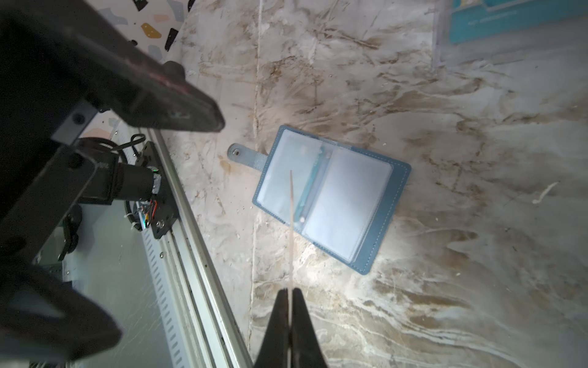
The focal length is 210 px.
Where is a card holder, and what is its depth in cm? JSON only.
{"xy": [331, 197], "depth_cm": 20.8}
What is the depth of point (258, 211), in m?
0.269
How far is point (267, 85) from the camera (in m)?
0.295
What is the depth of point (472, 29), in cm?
16.3
